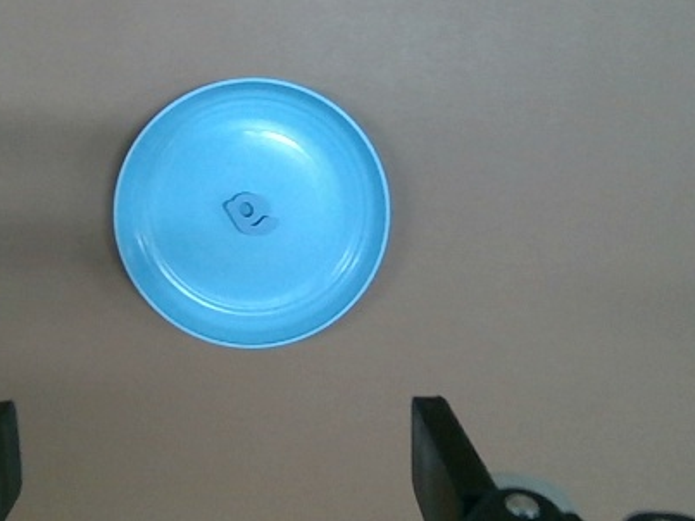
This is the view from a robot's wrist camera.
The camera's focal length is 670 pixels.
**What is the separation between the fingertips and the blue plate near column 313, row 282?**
My estimate: 34.2 cm.

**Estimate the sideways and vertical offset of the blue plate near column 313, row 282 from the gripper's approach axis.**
Shift 5.3 cm to the right and 6.7 cm down.

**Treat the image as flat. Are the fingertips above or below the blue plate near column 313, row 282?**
The fingertips appear below the blue plate near column 313, row 282 in the image.

